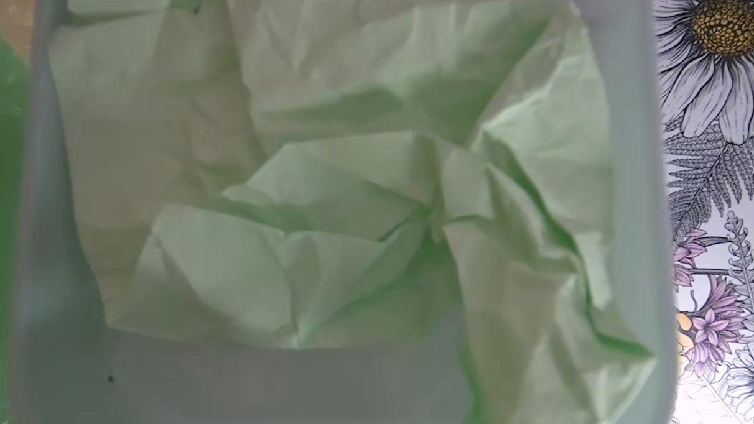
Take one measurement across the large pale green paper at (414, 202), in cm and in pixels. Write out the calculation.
True size ~ 8.8 cm
Edges: (90, 261), (611, 167)
Size in the image = sqrt((611 - 90)**2 + (261 - 167)**2) = 529 px
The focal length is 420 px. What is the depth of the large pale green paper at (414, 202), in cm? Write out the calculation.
Depth = focal length * true size / size in the image = 420 * 8.8 / 529 = 7.0 cm
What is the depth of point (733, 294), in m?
0.610
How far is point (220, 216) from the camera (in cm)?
7.0
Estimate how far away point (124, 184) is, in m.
0.076
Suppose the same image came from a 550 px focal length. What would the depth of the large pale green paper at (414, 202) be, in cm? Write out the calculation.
Depth = focal length * true size / size in the image = 550 * 8.8 / 529 = 9.1 cm
